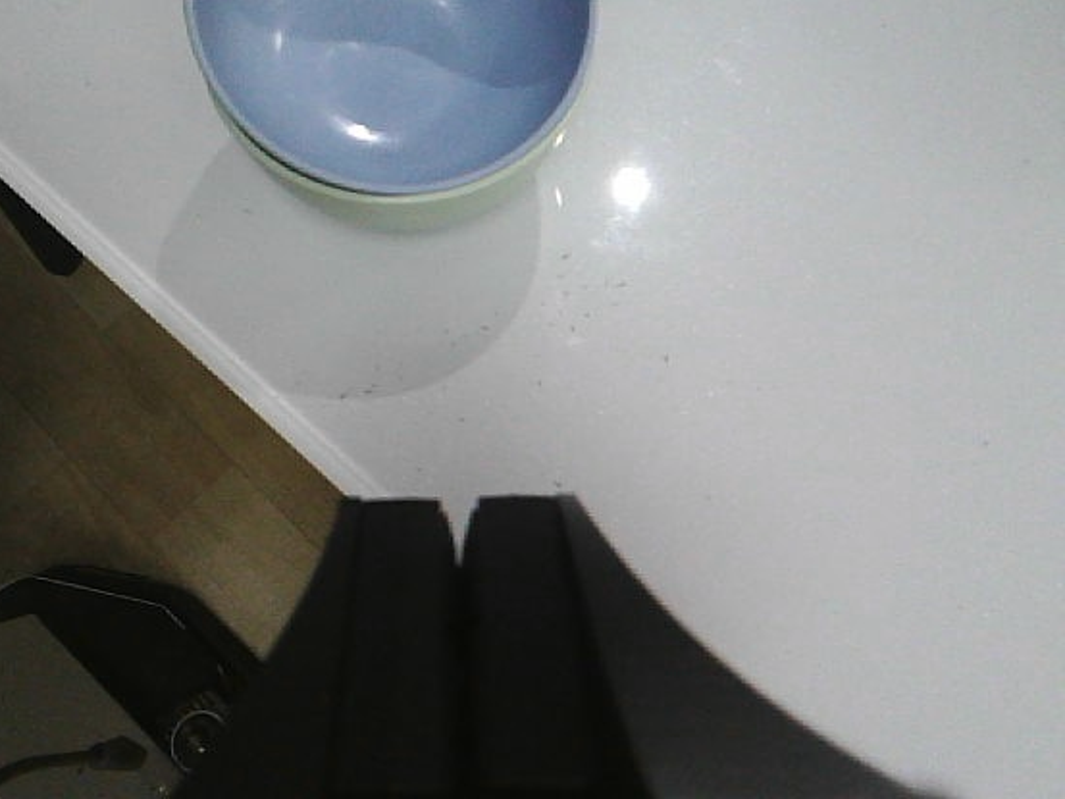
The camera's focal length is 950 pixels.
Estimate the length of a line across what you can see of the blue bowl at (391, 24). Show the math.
Real span: about 13.2 cm
Edge pixels: (191, 35), (590, 35)
Span in pixels = 590 - 191 = 399 px
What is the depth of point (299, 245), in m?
0.360
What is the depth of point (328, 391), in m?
0.336
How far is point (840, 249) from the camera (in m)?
0.361
